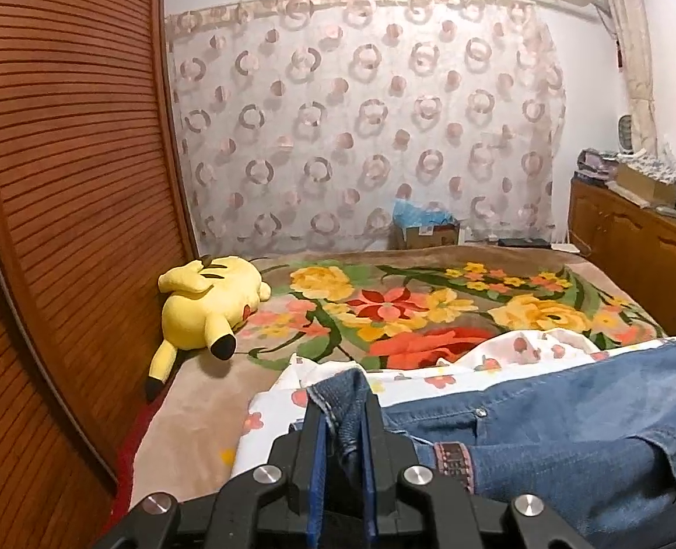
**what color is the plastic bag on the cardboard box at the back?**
The plastic bag is light blue.

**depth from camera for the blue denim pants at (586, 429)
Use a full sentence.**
From the viewpoint of this photo, the blue denim pants at (586, 429) is 23.7 centimetres away.

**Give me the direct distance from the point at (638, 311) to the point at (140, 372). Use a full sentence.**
The 3D distance between the point at (638, 311) and the point at (140, 372) comes to 148.8 centimetres.

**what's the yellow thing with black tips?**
It's a plush toy that looks like Pikachu.

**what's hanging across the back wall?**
It's a pale curtain with a pattern of rings and dots.

